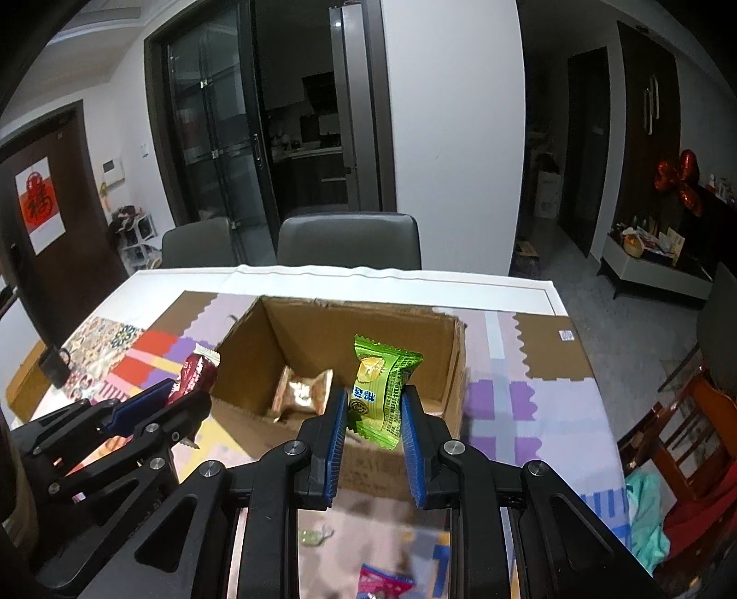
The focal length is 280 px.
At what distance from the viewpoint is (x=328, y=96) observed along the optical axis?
2677mm

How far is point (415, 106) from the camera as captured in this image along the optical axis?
37.81 inches

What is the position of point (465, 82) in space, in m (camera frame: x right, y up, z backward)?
(0.385, 0.977, -0.836)

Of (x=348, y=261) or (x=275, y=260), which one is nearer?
(x=348, y=261)

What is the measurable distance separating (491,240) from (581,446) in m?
1.199

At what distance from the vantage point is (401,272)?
0.636m

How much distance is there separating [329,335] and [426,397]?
0.491 ft

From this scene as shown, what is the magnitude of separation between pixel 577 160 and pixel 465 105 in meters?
2.253

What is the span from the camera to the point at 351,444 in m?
0.174

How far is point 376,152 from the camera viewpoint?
1.194 meters

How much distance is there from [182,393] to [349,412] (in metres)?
0.100

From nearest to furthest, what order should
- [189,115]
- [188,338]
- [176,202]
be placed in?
1. [188,338]
2. [189,115]
3. [176,202]

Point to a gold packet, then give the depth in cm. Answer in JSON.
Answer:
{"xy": [302, 392], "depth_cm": 33.1}

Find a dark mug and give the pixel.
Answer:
[53, 363]

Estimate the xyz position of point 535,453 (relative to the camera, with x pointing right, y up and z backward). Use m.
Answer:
(0.204, -0.169, -0.282)

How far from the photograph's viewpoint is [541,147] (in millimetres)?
2568

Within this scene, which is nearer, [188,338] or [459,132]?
[188,338]

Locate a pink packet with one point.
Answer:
(384,583)

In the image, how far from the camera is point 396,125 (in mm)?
1035

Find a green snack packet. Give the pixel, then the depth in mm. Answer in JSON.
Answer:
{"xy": [379, 387], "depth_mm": 108}

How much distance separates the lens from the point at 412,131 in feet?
3.415
